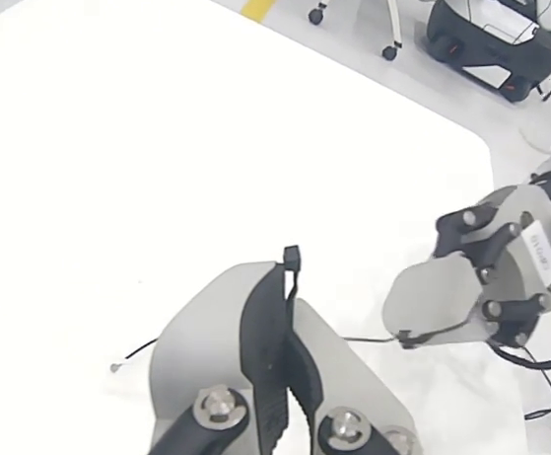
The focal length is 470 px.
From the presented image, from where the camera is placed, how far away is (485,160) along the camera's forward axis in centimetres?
66.1

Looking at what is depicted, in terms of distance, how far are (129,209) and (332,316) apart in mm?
186

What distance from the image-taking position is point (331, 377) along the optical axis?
0.326 ft

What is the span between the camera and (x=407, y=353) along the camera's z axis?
1.248 ft

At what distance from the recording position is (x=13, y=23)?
1.631ft

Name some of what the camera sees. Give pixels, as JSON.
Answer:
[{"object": "strand", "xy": [134, 354]}, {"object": "zip tie", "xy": [291, 261]}]

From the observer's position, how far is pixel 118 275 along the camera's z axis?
0.339 meters

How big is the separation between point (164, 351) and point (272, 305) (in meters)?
0.029

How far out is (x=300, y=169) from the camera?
1.641 ft

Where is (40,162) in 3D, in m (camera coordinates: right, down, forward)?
(-0.188, -0.052, 0.387)

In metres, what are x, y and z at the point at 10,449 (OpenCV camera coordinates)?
(-0.145, 0.120, 0.239)

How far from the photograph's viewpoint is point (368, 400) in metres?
0.093

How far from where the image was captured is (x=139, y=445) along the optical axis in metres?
0.263

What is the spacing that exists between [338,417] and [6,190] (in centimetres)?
35.0

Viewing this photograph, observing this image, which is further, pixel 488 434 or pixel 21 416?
pixel 488 434

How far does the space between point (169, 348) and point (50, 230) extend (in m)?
0.285

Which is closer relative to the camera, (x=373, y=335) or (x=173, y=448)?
(x=173, y=448)

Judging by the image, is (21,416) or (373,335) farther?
(373,335)
